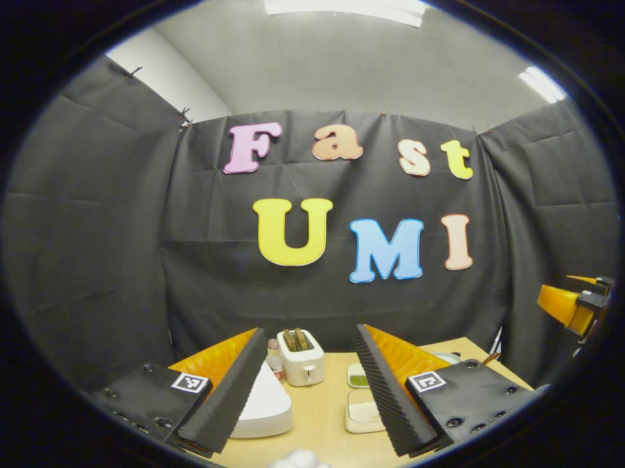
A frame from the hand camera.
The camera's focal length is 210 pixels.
Q1. Where along the depth axis is pixel (288, 351), counting from the camera, in millimeters? No need to be exact. Answer in a sentence.
A1. In camera coordinates, pixel (288, 351) has a depth of 601 millimeters.

Q2. What's the depth of pixel (267, 119) in this frame, in millimeters? No need to be exact. Answer in a sentence.
A2. Pixel (267, 119) appears at a camera distance of 995 millimeters.

Q3. Pixel (267, 119) and pixel (192, 220): distance, in millimeters? No need to be exact. Answer in a sentence.
A3. The vector from pixel (267, 119) to pixel (192, 220) has a length of 748 millimeters.

Q4. Tell me the distance from the viewpoint to pixel (192, 220). Use millimeters. No need to be exact. Answer in a sentence.
A4. Looking through the camera, pixel (192, 220) is about 923 millimeters away.

